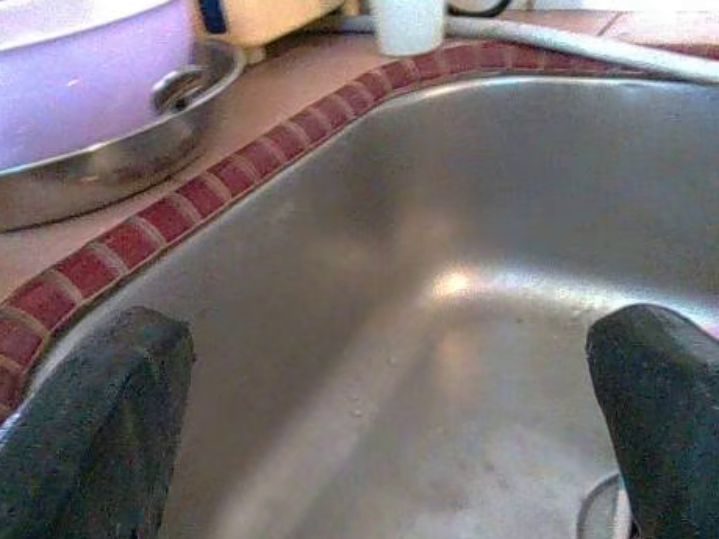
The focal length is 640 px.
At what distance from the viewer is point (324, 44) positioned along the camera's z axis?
0.376 meters

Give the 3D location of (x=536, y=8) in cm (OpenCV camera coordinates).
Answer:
(10.5, -15.5, 38.2)

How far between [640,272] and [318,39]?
22.9cm

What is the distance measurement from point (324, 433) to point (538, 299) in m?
0.142

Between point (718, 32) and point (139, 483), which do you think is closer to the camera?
point (139, 483)

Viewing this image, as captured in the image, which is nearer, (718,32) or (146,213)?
(146,213)

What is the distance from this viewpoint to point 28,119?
8.79 inches

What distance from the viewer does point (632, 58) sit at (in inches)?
11.71

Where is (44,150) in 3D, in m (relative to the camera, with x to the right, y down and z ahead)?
(-0.118, -0.044, 0.234)

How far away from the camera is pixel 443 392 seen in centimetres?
32.5

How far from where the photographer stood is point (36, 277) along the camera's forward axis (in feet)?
0.667

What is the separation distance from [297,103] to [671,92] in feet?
0.558

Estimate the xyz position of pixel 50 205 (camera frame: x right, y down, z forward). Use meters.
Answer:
(-0.112, -0.023, 0.227)

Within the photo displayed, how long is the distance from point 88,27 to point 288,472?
0.651 feet

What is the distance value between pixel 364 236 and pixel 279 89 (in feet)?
0.285

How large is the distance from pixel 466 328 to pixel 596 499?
0.365 feet

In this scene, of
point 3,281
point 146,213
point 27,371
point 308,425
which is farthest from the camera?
point 308,425

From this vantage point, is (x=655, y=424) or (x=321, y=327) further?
(x=321, y=327)

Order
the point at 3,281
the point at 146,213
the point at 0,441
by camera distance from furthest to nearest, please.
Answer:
the point at 146,213, the point at 3,281, the point at 0,441

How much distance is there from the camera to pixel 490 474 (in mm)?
288

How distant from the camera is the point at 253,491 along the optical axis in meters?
0.276

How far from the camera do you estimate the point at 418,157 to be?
1.078 ft

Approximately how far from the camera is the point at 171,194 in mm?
242
